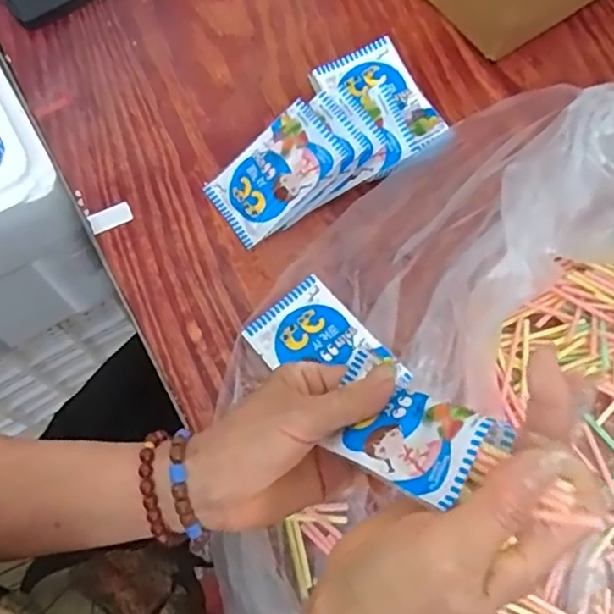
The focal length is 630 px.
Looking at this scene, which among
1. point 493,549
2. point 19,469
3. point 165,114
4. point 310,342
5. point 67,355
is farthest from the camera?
point 67,355

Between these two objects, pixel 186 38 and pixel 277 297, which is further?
pixel 186 38

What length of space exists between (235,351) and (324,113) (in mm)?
194

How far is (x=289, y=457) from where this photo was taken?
1.093 feet

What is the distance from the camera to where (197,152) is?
506 millimetres

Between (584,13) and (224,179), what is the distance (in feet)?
1.162

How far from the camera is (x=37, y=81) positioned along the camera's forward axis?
529 mm

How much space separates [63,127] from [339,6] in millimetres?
264

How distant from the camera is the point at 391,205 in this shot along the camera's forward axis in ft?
1.482

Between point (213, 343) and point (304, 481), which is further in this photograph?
point (213, 343)

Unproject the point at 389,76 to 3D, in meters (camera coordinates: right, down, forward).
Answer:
(0.067, -0.185, 0.502)

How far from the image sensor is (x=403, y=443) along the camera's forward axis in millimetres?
306

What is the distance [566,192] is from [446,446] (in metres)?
0.171

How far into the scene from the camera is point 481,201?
1.471 ft

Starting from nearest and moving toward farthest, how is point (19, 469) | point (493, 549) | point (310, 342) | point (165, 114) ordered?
point (493, 549)
point (19, 469)
point (310, 342)
point (165, 114)

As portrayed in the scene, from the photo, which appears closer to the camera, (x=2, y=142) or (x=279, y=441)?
(x=279, y=441)

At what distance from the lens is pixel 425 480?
0.936 ft

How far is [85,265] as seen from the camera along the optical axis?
0.594 meters

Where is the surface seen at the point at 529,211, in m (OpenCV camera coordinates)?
(0.131, -0.057, 0.377)

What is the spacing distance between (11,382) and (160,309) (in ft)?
1.397

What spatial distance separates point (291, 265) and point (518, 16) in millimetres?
264

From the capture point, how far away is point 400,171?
0.454m

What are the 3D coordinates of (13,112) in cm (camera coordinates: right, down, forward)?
(-24.1, -16.0, 50.1)
